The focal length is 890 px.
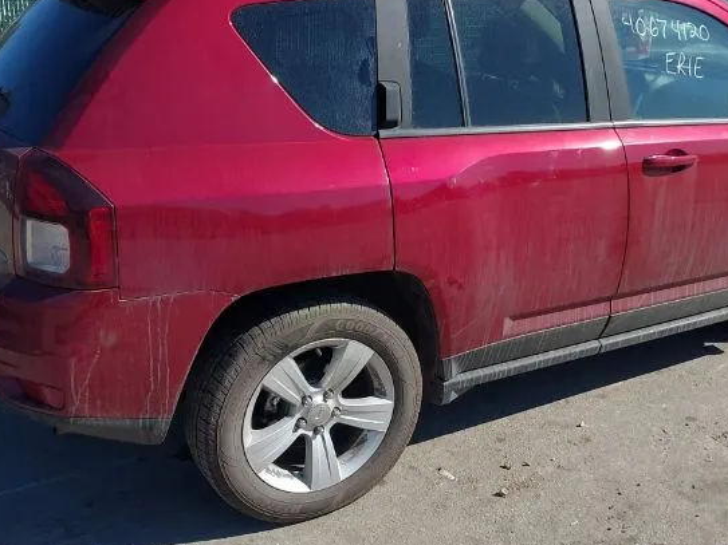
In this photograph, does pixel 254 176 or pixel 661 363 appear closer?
pixel 254 176

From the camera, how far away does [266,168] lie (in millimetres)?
2768

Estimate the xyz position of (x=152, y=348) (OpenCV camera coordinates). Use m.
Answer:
(-0.63, 0.23, 2.76)

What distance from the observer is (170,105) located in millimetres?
2717

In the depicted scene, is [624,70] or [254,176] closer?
[254,176]

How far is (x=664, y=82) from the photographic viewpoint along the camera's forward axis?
3585mm

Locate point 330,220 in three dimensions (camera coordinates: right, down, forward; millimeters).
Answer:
(-104, -166, 2835)

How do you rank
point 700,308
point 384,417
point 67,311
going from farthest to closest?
point 700,308
point 384,417
point 67,311

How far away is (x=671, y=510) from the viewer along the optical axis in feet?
10.3

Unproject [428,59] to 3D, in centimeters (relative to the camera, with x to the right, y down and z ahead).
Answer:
(23, -75, 310)

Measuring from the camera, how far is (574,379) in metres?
4.19

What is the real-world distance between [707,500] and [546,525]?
63 centimetres

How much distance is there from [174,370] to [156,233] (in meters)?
0.45

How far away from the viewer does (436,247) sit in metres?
3.04

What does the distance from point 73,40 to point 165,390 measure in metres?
1.15

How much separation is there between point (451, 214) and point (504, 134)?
1.30ft

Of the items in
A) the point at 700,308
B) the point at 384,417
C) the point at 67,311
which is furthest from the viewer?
the point at 700,308

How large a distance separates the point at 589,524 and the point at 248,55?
6.43 ft

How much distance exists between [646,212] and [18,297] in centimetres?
227

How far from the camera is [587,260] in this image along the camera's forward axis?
11.1 feet

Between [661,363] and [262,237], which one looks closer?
[262,237]

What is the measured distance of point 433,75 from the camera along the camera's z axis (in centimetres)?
311

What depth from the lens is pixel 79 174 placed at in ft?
8.52
